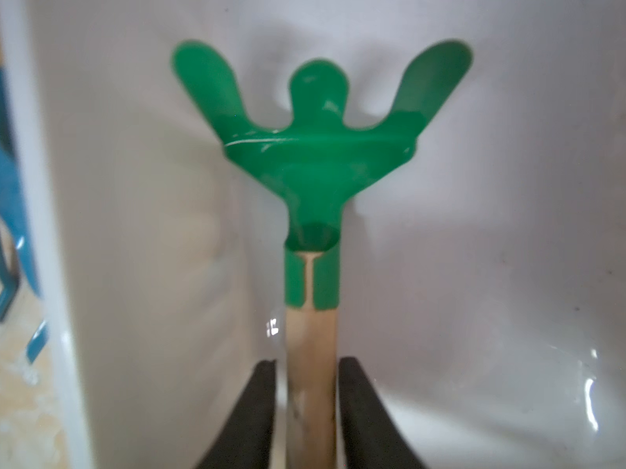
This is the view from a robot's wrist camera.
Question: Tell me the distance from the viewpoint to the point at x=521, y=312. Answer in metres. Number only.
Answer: 0.101

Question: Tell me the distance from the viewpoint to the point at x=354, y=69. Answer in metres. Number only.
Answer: 0.093

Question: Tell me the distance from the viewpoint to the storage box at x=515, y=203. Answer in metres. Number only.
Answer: 0.095

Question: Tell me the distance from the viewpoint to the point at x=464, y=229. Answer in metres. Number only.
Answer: 0.098

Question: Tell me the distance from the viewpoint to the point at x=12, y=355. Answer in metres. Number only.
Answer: 0.127

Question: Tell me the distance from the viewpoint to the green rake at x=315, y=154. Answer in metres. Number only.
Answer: 0.084

